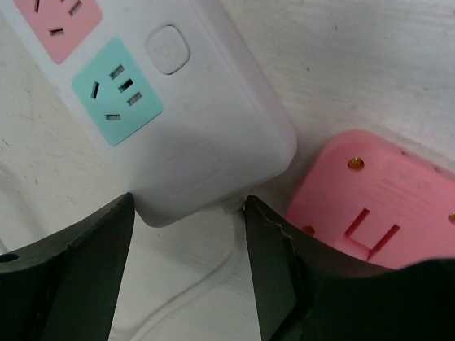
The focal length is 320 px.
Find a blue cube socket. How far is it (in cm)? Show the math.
Location: (112, 87)
Edge pixels: (92, 59), (139, 128)
Size in pixels = √((139 - 92)² + (128 - 59)²) = 83 px
True size ≈ 3.4 cm
Depth = focal length · true size / size in pixels = 320 · 3.4 / 83 = 13.1 cm
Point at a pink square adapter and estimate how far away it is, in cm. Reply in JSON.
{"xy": [373, 199], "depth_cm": 12.2}
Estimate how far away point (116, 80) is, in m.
0.128
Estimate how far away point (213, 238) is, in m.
0.179
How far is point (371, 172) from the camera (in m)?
0.119
